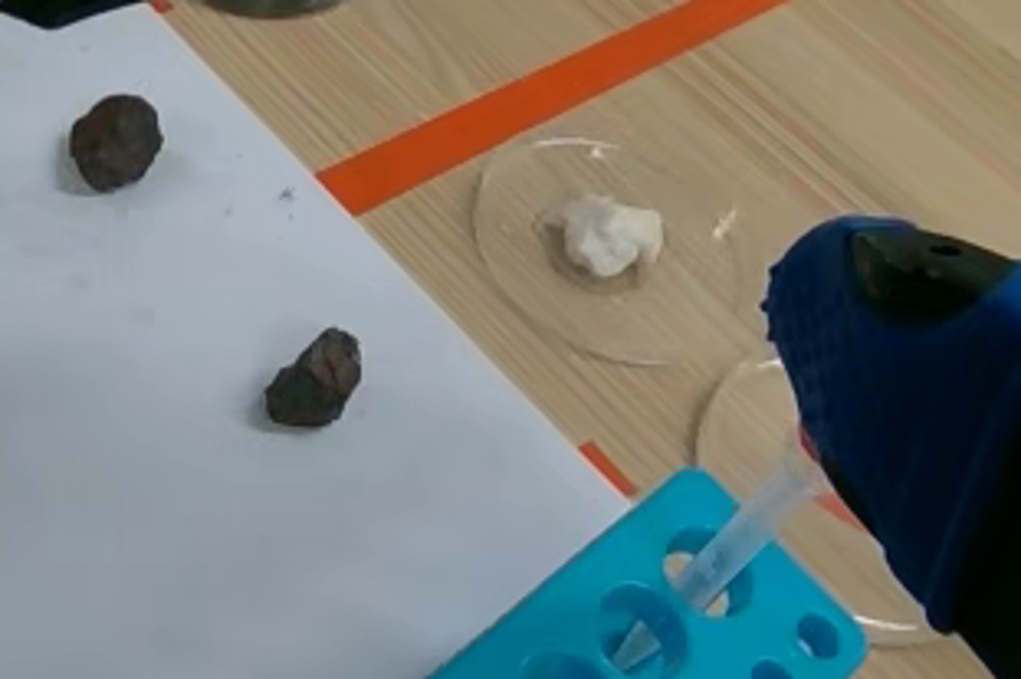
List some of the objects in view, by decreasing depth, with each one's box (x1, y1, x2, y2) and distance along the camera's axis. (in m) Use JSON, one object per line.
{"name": "clear petri dish", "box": [473, 138, 765, 367], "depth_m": 0.404}
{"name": "white cotton ball", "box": [555, 197, 663, 279], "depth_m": 0.396}
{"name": "clear petri dish", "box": [696, 354, 942, 646], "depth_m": 0.378}
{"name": "dark rock", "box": [69, 95, 164, 194], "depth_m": 0.364}
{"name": "dark rock", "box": [263, 328, 361, 430], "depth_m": 0.328}

